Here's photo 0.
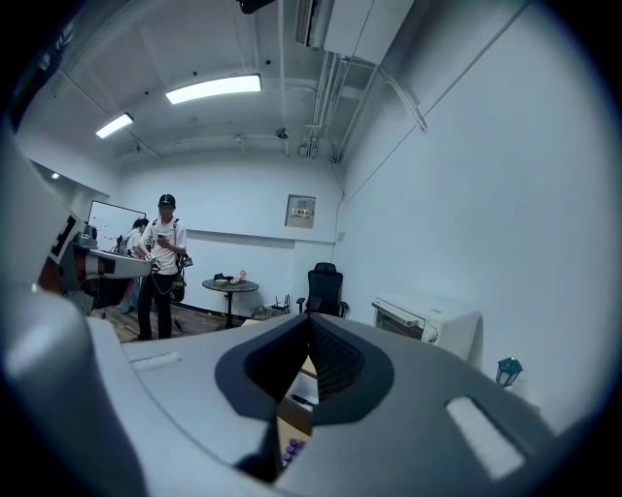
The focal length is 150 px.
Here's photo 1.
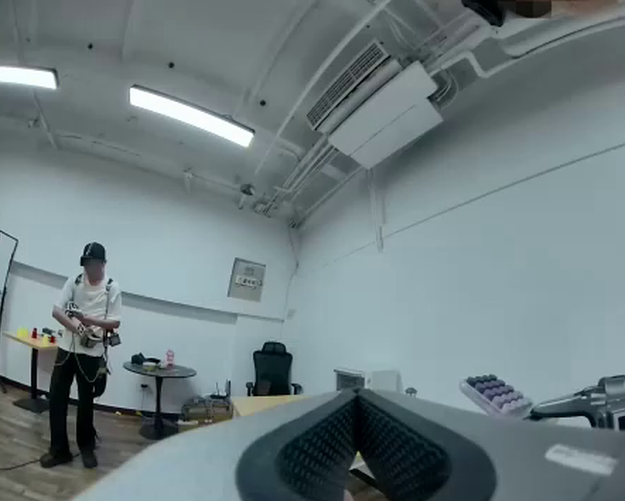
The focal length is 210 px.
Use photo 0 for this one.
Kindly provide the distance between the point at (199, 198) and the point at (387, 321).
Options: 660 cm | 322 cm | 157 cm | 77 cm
322 cm
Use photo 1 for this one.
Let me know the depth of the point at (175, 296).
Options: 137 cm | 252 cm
252 cm
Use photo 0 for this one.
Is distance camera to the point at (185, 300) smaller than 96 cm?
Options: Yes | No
No
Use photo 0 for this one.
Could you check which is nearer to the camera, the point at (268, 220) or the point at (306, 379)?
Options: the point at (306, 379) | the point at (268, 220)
the point at (306, 379)
